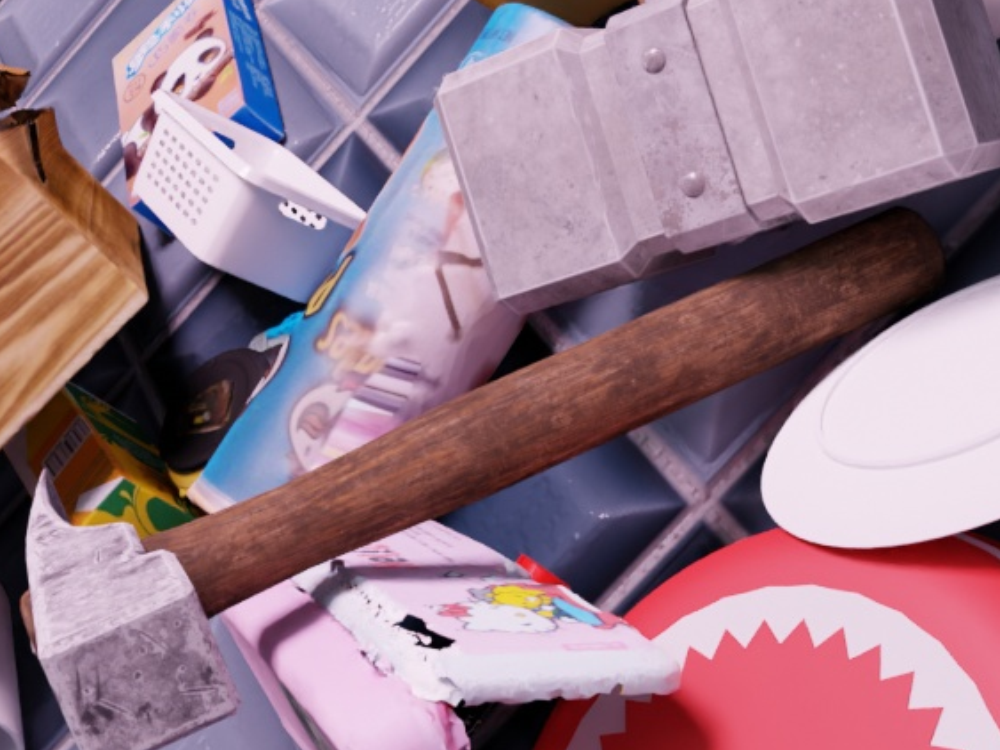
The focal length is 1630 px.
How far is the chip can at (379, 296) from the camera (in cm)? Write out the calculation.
Edge pixels: (564, 23), (206, 513)
Real size across the view ≈ 23.5 cm
Apparent size = √((564 − 206)² + (513 − 23)²) = 607 px
Distance from the camera = focal length × real size ÷ apparent size = 1630 × 23.5 ÷ 607 = 63.1 cm
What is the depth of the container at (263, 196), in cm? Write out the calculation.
Edge pixels: (144, 149), (344, 249)
Real size across the view ≈ 10.6 cm
Apparent size = √((344 − 144)² + (249 − 149)²) = 224 px
Distance from the camera = focal length × real size ÷ apparent size = 1630 × 10.6 ÷ 224 = 77.1 cm
